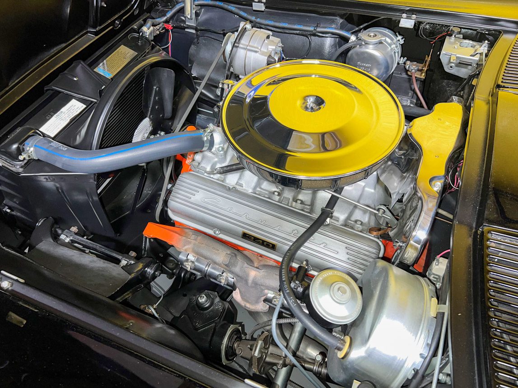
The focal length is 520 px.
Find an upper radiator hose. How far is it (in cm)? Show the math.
Pixel: (114, 154)
Edge pixels: (21, 157), (209, 144)
Apparent size = √((209 − 21)² + (157 − 144)²) = 188 px
Real size ≈ 38.1 cm
Distance = focal length × real size ÷ apparent size = 520 × 38.1 ÷ 188 = 105.4 cm
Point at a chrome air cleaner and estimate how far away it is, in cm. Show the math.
Pixel: (312, 123)
Edge pixels: (222, 120), (402, 127)
Apparent size = √((402 − 222)² + (127 − 120)²) = 180 px
Real size ≈ 35.2 cm
Distance = focal length × real size ÷ apparent size = 520 × 35.2 ÷ 180 = 101.7 cm
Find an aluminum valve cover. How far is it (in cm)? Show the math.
Pixel: (267, 225)
Edge pixels: (171, 194), (382, 254)
Apparent size = √((382 − 171)² + (254 − 194)²) = 219 px
Real size ≈ 46.8 cm
Distance = focal length × real size ÷ apparent size = 520 × 46.8 ÷ 219 = 111.1 cm
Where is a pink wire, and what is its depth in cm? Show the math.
Pixel: (418, 91)
Edge pixels: (412, 71), (425, 108)
Apparent size = √((425 − 412)² + (108 − 71)²) = 39 px
Real size ≈ 10.2 cm
Distance = focal length × real size ÷ apparent size = 520 × 10.2 ÷ 39 = 136.0 cm
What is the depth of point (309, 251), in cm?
107.5
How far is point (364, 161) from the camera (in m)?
0.956
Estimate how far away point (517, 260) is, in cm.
82.0
